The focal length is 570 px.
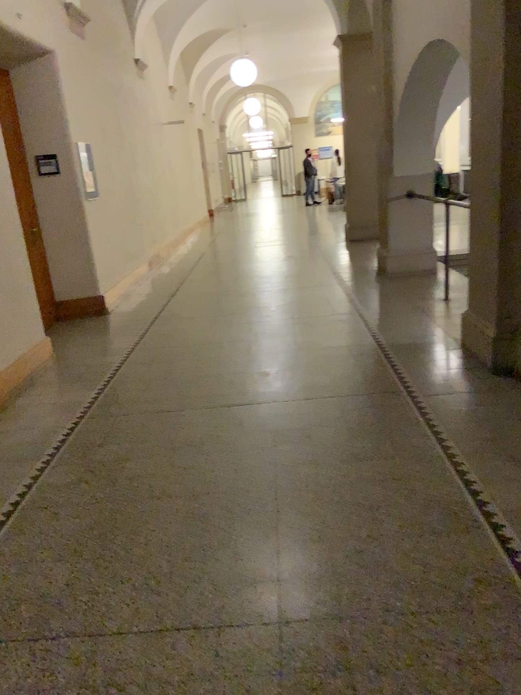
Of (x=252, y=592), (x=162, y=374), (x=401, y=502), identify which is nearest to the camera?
(x=252, y=592)

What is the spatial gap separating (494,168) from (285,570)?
8.99 feet

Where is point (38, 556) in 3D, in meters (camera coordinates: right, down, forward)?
(-0.89, 0.87, 2.31)

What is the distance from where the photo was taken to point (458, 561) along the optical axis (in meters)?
2.04

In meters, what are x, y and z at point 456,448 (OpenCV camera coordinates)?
(0.96, 0.53, 2.81)

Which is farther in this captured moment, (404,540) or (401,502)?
(401,502)

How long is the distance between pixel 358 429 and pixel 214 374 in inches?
53.7

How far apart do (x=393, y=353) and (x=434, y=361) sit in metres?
0.33

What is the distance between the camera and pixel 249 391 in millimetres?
3803

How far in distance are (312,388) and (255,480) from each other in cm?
115

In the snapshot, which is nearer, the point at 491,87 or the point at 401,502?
the point at 401,502

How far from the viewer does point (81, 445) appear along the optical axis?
3258 mm

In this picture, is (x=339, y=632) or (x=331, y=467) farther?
(x=331, y=467)

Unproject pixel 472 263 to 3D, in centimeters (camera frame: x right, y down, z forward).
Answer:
(143, -51, 386)

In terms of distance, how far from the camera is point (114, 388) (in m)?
4.08

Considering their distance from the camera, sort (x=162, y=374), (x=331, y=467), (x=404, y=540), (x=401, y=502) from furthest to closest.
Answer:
1. (x=162, y=374)
2. (x=331, y=467)
3. (x=401, y=502)
4. (x=404, y=540)

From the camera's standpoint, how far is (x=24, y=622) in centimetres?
197

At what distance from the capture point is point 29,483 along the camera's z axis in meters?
2.88

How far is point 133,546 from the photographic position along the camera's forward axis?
91.4 inches

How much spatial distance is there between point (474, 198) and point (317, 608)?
2.84m

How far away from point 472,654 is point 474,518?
0.67 meters

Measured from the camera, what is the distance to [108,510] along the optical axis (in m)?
2.58

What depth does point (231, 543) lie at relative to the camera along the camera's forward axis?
2273mm
